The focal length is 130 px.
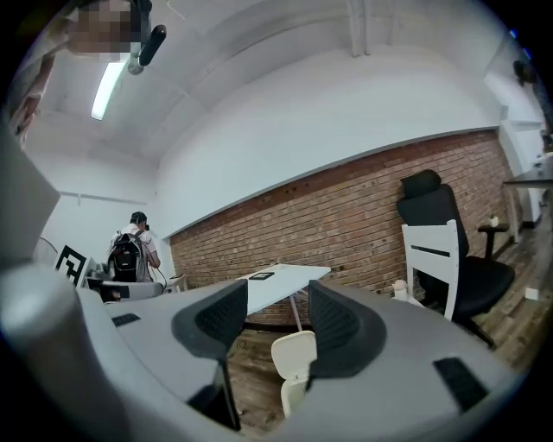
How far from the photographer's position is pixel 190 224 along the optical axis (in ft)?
5.057

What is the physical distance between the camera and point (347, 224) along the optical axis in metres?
0.960

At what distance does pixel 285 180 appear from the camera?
105.8 cm

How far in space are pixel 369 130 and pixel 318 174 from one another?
57.1cm

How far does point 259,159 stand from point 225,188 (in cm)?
47.3

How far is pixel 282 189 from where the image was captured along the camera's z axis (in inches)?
46.88

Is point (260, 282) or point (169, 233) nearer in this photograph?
point (260, 282)

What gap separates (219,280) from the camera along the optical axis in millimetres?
1432

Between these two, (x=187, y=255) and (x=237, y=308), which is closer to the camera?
(x=237, y=308)

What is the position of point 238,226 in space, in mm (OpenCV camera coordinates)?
(-417, 97, 1356)

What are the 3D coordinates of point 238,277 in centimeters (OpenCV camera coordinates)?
(-43.8, 66.2, 132.3)

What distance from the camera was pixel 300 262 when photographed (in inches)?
42.68

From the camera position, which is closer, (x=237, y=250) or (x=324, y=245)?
(x=324, y=245)

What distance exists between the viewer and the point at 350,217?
957mm

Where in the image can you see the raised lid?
[295, 352]

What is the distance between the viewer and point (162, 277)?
162.4cm

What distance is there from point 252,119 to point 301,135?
0.644 meters

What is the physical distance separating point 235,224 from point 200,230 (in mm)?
651
